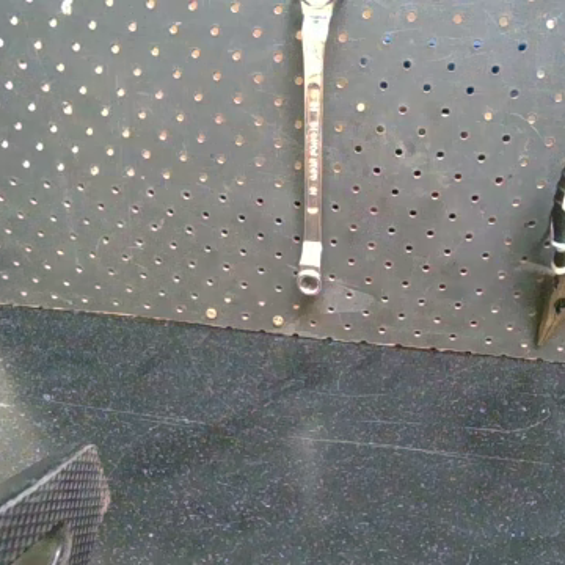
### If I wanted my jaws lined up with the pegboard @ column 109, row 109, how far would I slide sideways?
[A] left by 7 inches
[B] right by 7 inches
A

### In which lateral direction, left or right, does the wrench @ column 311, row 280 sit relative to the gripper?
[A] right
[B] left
B

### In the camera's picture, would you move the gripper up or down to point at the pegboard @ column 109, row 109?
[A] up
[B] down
A

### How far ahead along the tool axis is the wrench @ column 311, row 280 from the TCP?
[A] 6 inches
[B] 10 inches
B

